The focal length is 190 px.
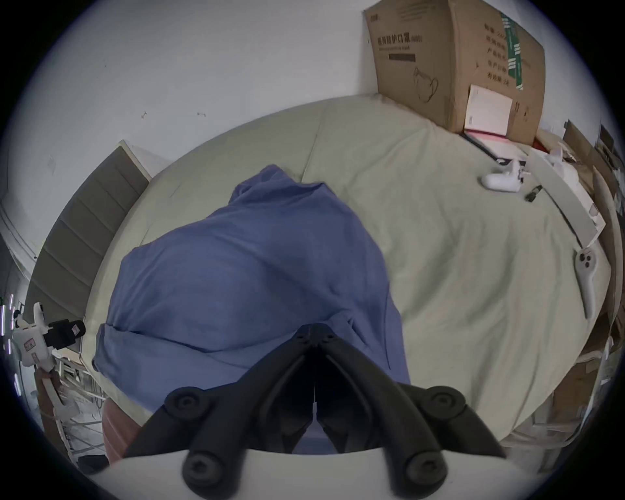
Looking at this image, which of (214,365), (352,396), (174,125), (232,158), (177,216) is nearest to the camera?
(352,396)

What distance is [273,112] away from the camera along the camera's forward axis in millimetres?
750

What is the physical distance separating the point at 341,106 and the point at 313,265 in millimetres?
686

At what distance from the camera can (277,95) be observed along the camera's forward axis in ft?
2.240

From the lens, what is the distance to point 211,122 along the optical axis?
72.7 cm

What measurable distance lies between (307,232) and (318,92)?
886 mm

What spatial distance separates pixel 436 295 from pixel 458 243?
8.0cm

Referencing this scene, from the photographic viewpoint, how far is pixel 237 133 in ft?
2.176

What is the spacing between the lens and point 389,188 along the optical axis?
25.8 cm

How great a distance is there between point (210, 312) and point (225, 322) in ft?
0.086

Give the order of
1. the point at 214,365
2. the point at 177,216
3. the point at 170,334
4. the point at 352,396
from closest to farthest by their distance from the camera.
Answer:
the point at 352,396 → the point at 214,365 → the point at 170,334 → the point at 177,216

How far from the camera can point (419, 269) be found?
182 mm

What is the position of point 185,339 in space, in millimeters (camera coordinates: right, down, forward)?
(-164, 115, 185)

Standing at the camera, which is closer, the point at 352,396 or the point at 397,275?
the point at 352,396

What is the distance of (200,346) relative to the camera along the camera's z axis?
0.179 meters

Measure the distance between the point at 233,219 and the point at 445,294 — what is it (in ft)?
0.945

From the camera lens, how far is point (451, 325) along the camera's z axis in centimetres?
14.0

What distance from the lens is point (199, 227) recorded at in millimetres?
260

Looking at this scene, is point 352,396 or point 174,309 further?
point 174,309

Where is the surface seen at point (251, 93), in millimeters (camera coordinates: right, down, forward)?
(-297, -760, 652)

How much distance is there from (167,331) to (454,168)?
546 millimetres

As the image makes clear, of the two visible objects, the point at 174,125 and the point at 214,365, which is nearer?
the point at 214,365

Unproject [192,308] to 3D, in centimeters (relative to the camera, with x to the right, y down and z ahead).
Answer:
(-15.8, 7.6, 20.3)
